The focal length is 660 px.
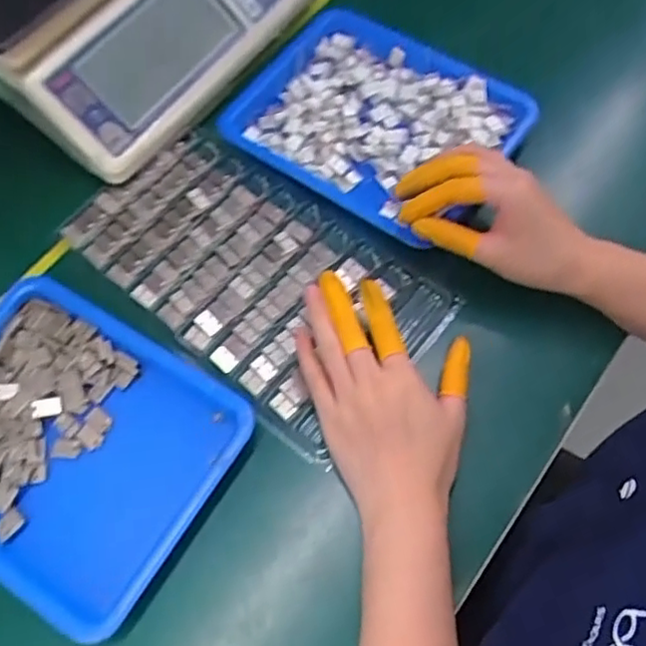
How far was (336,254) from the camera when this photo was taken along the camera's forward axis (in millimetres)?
506

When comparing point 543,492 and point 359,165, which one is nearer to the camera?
point 543,492

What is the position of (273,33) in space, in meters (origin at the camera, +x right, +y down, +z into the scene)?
(-0.044, -0.260, 0.593)

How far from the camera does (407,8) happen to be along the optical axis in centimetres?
78.7

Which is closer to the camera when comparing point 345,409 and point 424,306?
point 345,409

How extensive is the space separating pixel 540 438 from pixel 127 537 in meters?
0.283

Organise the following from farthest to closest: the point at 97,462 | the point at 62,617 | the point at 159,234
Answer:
the point at 159,234, the point at 97,462, the point at 62,617

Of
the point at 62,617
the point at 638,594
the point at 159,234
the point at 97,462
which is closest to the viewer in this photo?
the point at 638,594

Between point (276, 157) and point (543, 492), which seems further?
point (276, 157)

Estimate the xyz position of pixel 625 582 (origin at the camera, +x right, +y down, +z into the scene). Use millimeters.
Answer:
(114, 98, 249)

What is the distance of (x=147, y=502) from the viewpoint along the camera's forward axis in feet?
1.440

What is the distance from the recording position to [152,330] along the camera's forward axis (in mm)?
479

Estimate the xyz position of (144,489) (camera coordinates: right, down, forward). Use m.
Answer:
(-0.121, 0.113, 0.447)

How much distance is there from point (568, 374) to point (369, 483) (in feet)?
0.532

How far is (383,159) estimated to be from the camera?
1.748 feet

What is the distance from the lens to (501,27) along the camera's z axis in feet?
3.280

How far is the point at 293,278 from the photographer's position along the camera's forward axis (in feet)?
1.638

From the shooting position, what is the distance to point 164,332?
1.579 ft

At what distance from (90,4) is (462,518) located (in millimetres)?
450

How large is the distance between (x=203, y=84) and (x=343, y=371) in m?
0.286

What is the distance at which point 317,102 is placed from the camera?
556mm

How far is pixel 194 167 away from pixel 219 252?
0.086 meters

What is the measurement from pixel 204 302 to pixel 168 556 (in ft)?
0.601
